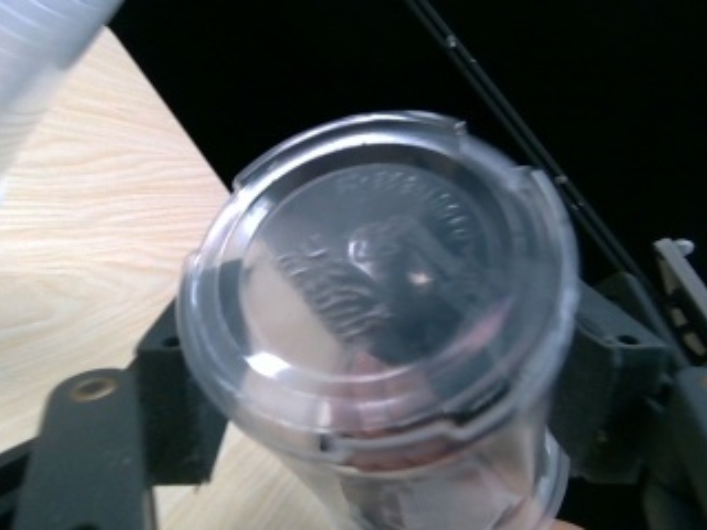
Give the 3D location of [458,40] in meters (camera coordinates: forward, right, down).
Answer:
(1.039, 0.225, -0.484)

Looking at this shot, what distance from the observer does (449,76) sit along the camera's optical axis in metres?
1.053

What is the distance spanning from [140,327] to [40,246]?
7.8cm

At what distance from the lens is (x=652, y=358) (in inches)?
2.92

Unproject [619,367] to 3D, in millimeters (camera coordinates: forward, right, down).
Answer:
(73, 40, 15)

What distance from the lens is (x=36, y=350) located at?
0.237 m

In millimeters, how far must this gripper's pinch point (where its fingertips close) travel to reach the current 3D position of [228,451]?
242

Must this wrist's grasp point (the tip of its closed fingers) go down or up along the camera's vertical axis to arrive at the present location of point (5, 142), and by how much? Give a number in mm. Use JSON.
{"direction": "up", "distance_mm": 41}

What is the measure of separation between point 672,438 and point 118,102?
0.540 m

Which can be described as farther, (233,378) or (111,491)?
(233,378)

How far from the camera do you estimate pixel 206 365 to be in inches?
2.86

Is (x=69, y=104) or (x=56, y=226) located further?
(x=69, y=104)

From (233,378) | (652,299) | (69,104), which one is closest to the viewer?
(233,378)

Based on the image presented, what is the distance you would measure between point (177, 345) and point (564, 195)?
106.2cm

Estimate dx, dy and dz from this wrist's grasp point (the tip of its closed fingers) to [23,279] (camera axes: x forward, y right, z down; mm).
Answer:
(143, -189, 2)

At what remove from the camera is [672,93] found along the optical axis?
91.9 cm

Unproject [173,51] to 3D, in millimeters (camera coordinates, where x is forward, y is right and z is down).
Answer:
(1178, -455, -538)

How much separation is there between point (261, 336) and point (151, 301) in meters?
0.290

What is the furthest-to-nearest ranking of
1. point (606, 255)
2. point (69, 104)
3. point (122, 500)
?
1. point (606, 255)
2. point (69, 104)
3. point (122, 500)

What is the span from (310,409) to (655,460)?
0.168 feet

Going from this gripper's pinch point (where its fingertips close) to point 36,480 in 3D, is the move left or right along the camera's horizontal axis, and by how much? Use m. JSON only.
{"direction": "left", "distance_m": 0.040}

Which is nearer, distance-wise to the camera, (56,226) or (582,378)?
(582,378)

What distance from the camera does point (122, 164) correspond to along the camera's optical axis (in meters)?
0.416

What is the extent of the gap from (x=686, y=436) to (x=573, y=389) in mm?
19

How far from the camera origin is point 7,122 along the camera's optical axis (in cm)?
12.3

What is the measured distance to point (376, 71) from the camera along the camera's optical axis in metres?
1.081

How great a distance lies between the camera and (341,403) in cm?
6.7
